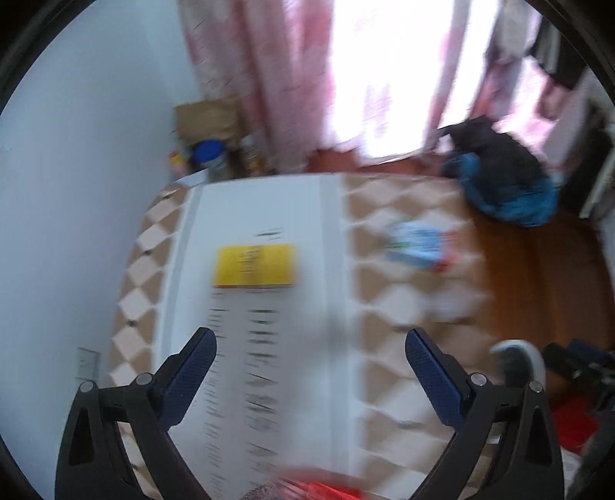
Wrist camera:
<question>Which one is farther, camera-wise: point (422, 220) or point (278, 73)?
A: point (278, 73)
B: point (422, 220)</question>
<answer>A</answer>
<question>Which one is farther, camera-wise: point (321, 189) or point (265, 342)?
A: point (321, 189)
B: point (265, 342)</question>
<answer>A</answer>
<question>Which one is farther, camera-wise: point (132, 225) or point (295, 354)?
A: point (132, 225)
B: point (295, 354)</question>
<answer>A</answer>
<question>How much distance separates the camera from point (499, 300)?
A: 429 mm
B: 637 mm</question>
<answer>B</answer>
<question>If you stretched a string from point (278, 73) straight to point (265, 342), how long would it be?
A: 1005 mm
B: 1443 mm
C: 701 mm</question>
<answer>C</answer>
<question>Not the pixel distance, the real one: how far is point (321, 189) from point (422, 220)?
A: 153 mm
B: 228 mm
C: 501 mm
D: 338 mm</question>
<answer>A</answer>
